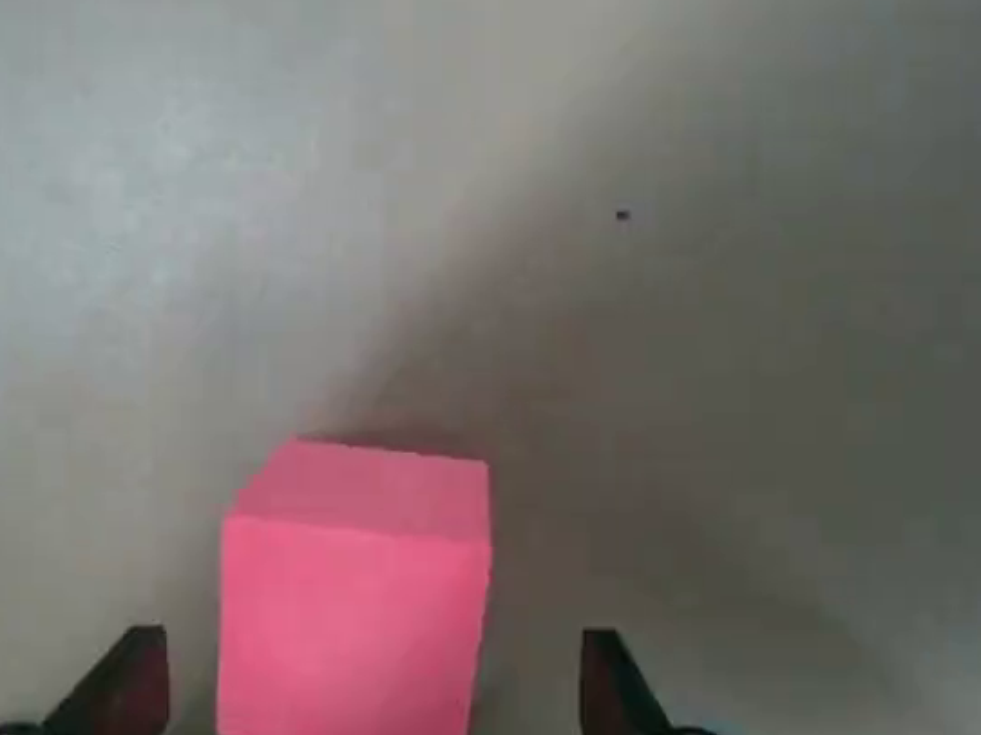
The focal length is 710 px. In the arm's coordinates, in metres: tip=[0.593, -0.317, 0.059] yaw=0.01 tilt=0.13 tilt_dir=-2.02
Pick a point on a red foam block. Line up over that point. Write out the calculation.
Red foam block: pixel (348, 610)
Spot straight below the gripper: (378, 639)
Offset right in the picture ≈ -0.005 m
Offset up in the picture ≈ 0.012 m
Picture right, in the arm's axes = (cos(yaw), sin(yaw)) = (cos(0.01), sin(0.01)) = (1.000, 0.010)
Picture up, in the arm's axes = (-sin(yaw), cos(yaw)) = (-0.010, 1.000)
Move = offset right × picture right + offset up × picture up = -0.005 × (1.000, 0.010) + 0.012 × (-0.010, 1.000) = (-0.005, 0.012) m
New position = tip + move = (0.593, -0.317) + (-0.005, 0.012) = (0.588, -0.305) m
Length of the move = √((-0.005)² + 0.012²) = 0.013 m
Lined up to begin with (within 0.02 m)? 0.013 < 0.02, so yes
